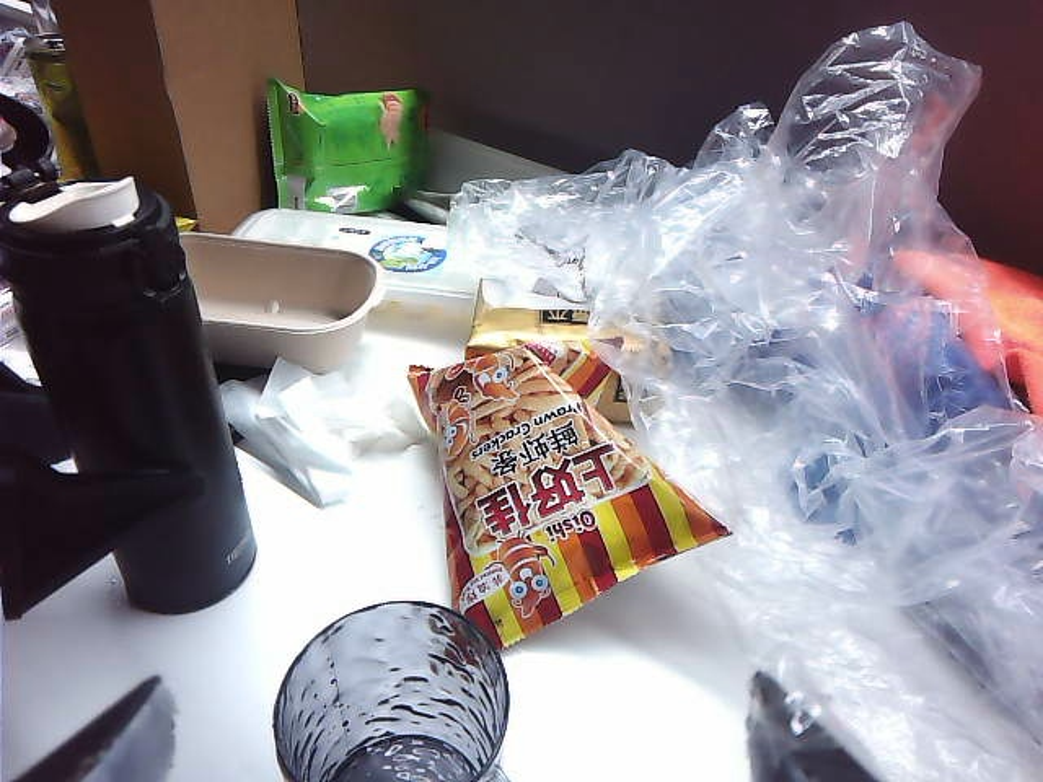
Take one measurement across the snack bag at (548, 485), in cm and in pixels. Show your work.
Physical size ≈ 14.7 cm
Endpoints: (482, 357), (602, 590)
Apparent size = √((602 - 482)² + (590 - 357)²) = 262 px
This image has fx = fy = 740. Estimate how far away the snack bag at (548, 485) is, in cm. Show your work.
Depth = focal length · physical size / apparent size = 740 · 14.7 / 262 = 41.5 cm
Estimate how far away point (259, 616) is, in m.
0.377
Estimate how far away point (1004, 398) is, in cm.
38.0
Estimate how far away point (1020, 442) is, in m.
0.265
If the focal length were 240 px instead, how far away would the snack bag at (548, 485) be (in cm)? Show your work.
Depth = focal length · physical size / apparent size = 240 · 14.7 / 262 = 13.5 cm
